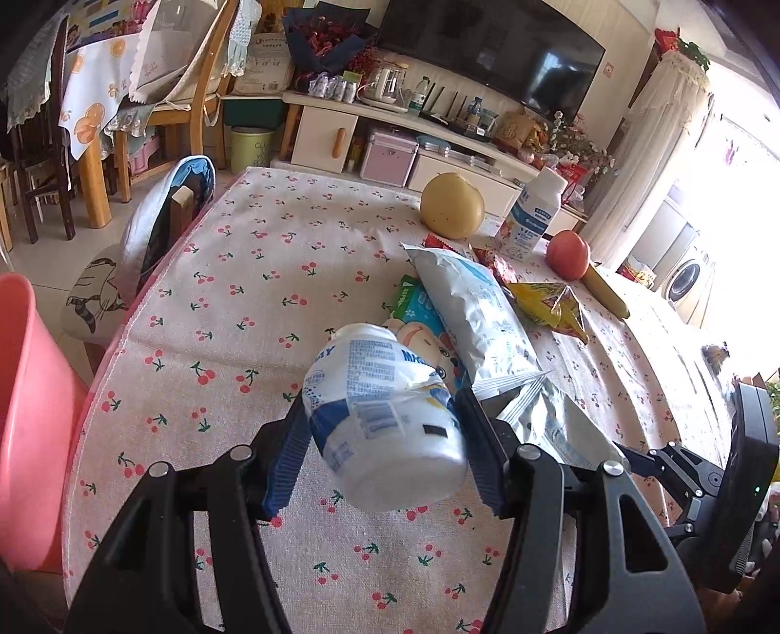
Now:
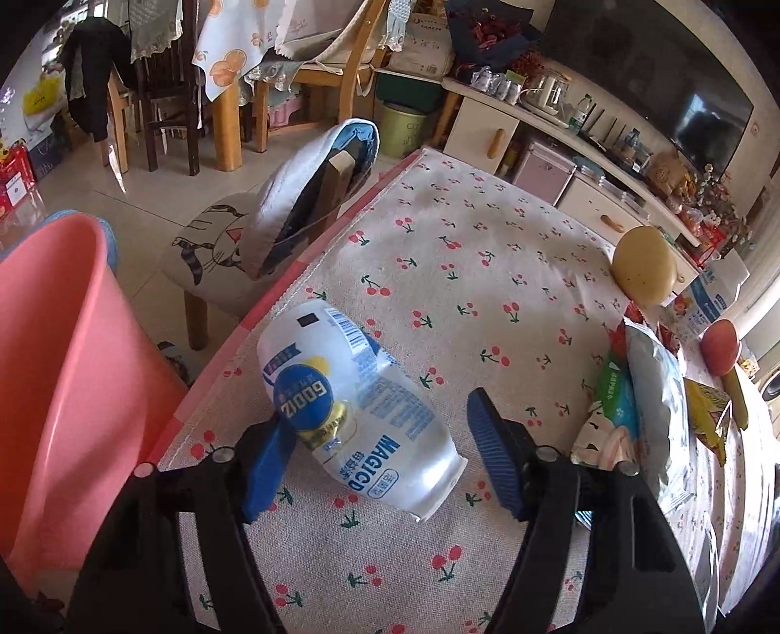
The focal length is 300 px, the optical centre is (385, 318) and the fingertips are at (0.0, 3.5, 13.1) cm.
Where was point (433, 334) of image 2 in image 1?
[245, 297]
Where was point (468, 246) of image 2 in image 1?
[275, 232]
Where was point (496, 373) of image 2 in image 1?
[296, 311]
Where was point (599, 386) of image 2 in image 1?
[395, 302]
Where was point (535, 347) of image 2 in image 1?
[331, 288]
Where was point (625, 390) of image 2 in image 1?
[419, 298]
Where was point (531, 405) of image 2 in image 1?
[330, 327]
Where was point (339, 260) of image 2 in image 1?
[178, 267]
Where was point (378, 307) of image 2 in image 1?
[205, 290]
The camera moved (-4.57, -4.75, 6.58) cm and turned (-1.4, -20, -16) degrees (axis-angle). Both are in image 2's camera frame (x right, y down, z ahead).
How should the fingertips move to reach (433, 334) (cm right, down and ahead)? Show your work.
In image 1: (245, 297)
Lens distortion: too large to triangulate
Estimated depth ≈ 16.1 cm
Right of the camera = (x − centre x) × depth ÷ focal length = (433 − 385) × 16.1 ÷ 300 = 2.6 cm
Down from the camera = (y − centre y) × depth ÷ focal length = (334 − 318) × 16.1 ÷ 300 = 0.9 cm
Offset = (right, down, depth) − fingertips = (2.6, 0.9, 16.1) − (0.0, 3.5, 13.1) = (2.6, -2.6, 3.0) cm
Between the fingers? no
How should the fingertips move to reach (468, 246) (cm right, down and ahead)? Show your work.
In image 1: (275, 232)
Lens distortion: too large to triangulate
Estimated depth ≈ 21.5 cm
Right of the camera ≈ 6.3 cm
Down from the camera ≈ -5.5 cm
Offset = (right, down, depth) − fingertips = (6.3, -5.5, 21.5) − (0.0, 3.5, 13.1) = (6.3, -9.0, 8.4) cm
Between the fingers? no
